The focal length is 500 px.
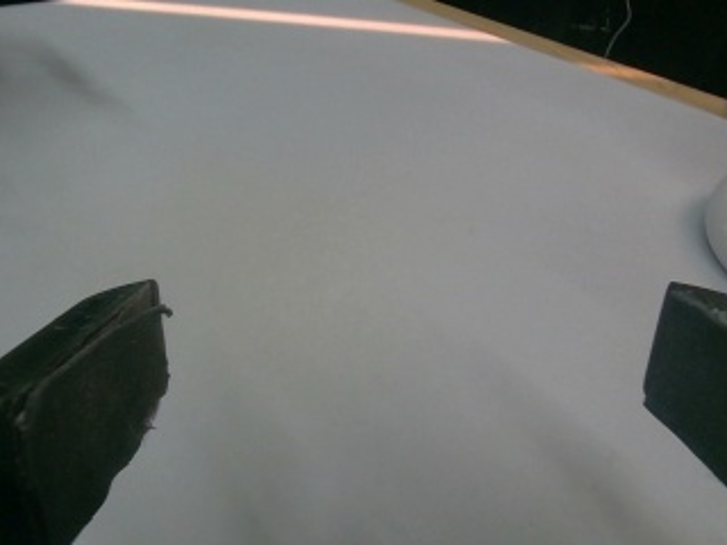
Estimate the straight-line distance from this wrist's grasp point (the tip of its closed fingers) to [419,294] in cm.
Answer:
9.8

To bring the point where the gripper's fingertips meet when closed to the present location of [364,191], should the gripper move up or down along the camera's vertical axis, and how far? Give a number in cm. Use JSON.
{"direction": "up", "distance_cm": 4.9}

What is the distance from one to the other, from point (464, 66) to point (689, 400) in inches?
14.62

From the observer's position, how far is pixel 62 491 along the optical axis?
6.0cm

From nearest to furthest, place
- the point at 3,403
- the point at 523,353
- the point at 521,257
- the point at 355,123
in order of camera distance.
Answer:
the point at 3,403 < the point at 523,353 < the point at 521,257 < the point at 355,123

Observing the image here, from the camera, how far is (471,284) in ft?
0.706

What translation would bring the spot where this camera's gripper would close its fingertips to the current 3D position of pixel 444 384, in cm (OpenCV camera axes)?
(2.2, 3.4, 6.4)

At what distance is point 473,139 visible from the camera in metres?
0.310

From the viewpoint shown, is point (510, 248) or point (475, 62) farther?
point (475, 62)

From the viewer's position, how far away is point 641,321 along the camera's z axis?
0.673 feet

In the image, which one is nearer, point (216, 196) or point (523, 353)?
point (523, 353)

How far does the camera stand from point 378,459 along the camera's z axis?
6.10 inches

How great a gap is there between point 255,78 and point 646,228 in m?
0.276

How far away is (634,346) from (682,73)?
2030 millimetres

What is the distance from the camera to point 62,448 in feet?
0.198

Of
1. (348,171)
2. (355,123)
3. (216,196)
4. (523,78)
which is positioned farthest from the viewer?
(523,78)

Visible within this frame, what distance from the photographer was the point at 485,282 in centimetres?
21.6

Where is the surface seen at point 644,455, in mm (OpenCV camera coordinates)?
(91, 59, 161)

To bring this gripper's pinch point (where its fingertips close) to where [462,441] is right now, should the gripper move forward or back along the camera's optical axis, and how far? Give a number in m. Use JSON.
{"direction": "forward", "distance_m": 0.048}

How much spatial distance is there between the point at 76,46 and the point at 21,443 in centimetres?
43.0

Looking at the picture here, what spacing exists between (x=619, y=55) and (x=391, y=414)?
2.010 meters

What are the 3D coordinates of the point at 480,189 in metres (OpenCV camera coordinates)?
(0.064, -0.045, 0.270)

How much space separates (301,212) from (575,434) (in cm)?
15.5

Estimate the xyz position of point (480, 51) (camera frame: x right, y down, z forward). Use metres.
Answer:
(0.101, -0.191, 0.427)

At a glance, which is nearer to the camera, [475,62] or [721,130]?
[721,130]

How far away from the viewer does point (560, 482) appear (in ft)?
0.502

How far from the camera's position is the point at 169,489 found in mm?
144
